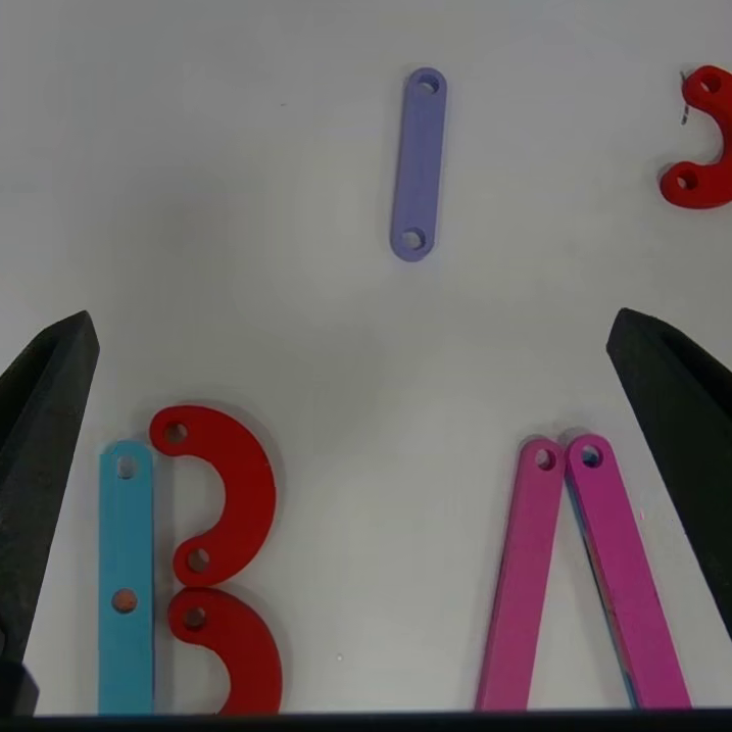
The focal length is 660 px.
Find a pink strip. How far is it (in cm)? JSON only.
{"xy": [642, 638], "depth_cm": 26.2}
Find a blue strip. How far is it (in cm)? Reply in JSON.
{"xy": [125, 459], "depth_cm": 25.9}
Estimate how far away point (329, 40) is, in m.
0.300
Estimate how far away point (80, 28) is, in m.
0.292
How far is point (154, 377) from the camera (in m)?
0.272
